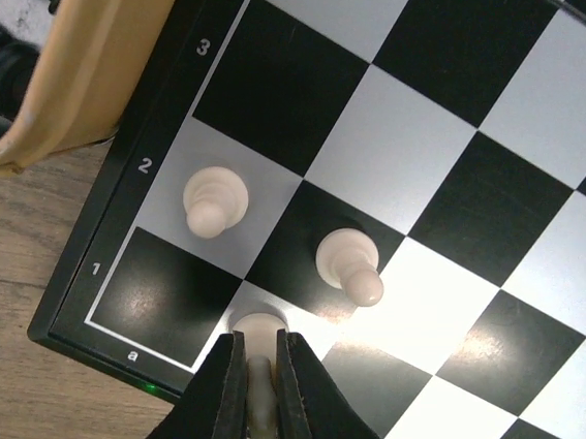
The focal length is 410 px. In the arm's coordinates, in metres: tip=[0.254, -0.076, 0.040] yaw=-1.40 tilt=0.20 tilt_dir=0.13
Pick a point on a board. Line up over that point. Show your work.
Board: pixel (396, 99)
Spot straight below the gripper: (261, 356)
Gap right in the image ~ 0.035 m
Gap up in the image ~ 0.059 m
Image right, in the arm's axes = (cos(yaw), sin(yaw)) = (cos(-1.40), sin(-1.40)) = (0.170, -0.985)
Image up, in the arm's axes = (-sin(yaw), cos(yaw)) = (0.985, 0.170)
Move = gap right * image right + gap up * image up = 0.035 * (0.170, -0.985) + 0.059 * (0.985, 0.170) = (0.064, -0.024) m
Target = tip + move = (0.254, -0.076) + (0.064, -0.024) = (0.318, -0.100) m
Length of the move = sqrt(0.064**2 + (-0.024)**2) = 0.068 m
Lined up already (within 0.02 m)? 0.068 >= 0.02, so no
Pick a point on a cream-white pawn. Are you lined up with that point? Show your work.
Cream-white pawn: pixel (215, 197)
Spot straight below the gripper: (261, 356)
Gap right in the image ~ -0.008 m
Gap up in the image ~ 0.039 m
Image right, in the arm's axes = (cos(yaw), sin(yaw)) = (cos(-1.40), sin(-1.40)) = (0.170, -0.985)
Image up, in the arm's axes = (-sin(yaw), cos(yaw)) = (0.985, 0.170)
Move = gap right * image right + gap up * image up = -0.008 * (0.170, -0.985) + 0.039 * (0.985, 0.170) = (0.037, 0.015) m
Target = tip + move = (0.254, -0.076) + (0.037, 0.015) = (0.291, -0.061) m
Length of the move = sqrt(0.037**2 + 0.015**2) = 0.040 m
Lined up (within 0.02 m)? 0.040 >= 0.02, so no
